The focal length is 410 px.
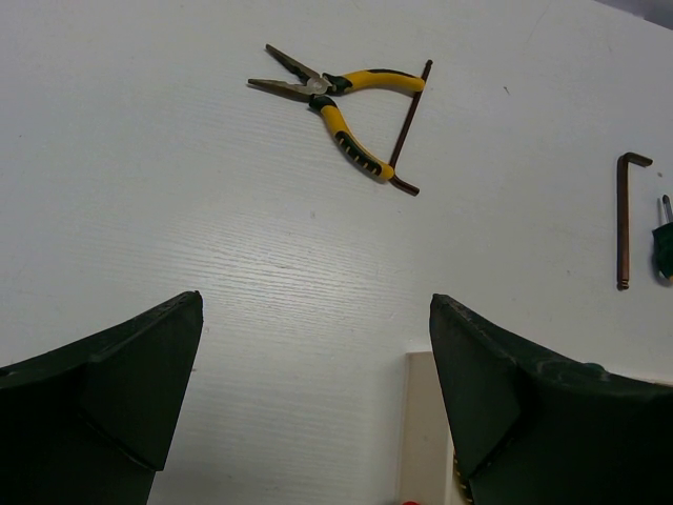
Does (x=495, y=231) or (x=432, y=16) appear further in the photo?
(x=432, y=16)

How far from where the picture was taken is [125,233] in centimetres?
31.0

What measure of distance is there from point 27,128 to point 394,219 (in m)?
0.300

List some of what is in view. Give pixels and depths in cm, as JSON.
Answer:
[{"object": "thin dark L-shaped hex key", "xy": [406, 125], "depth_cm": 39.0}]

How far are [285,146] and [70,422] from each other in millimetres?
309

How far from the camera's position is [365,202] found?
0.364 m

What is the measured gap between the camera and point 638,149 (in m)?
0.463

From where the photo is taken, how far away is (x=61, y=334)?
284mm

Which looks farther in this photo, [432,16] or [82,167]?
[432,16]

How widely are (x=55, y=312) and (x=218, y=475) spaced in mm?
161

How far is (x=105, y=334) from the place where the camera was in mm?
103

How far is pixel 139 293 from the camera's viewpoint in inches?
11.90

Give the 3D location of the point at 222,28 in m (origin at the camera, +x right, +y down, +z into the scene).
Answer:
(-0.096, -0.206, 0.371)

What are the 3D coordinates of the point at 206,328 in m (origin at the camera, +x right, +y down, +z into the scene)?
(-0.091, 0.054, 0.308)

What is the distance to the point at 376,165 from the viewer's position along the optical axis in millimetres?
359

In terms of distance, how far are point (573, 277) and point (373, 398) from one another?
0.236m

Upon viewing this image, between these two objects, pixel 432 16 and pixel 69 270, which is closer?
pixel 69 270

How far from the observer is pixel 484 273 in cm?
37.7
